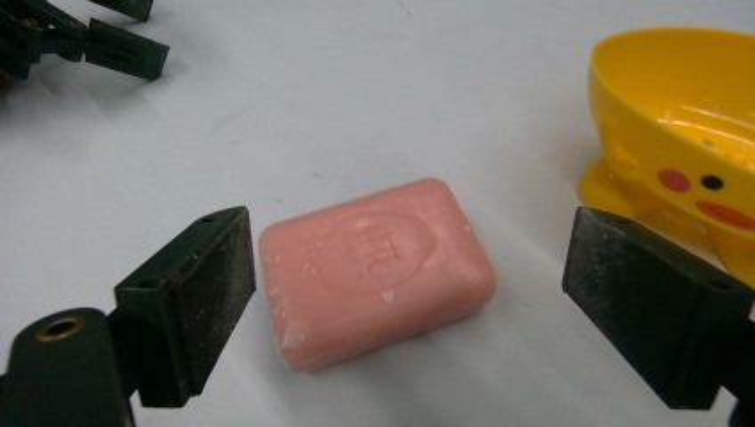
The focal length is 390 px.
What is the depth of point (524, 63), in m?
0.231
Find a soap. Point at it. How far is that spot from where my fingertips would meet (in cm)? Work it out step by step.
Where the fingertips would meet: pixel (407, 235), depth: about 11.2 cm
Soap: pixel (374, 267), depth: about 13.2 cm
Ahead = object depth - fingertip depth = 13.2 - 11.2 = 2.0 cm
Right of the fingertips: about -1.0 cm
Down from the fingertips: about 1.2 cm
Total distance = sqrt(ahead^2 + right^2 + down^2) = sqrt(2.0^2 + (-1.0)^2 + 1.2^2) = 2.5 cm
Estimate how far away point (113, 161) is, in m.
0.208
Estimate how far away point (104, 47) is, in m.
0.217
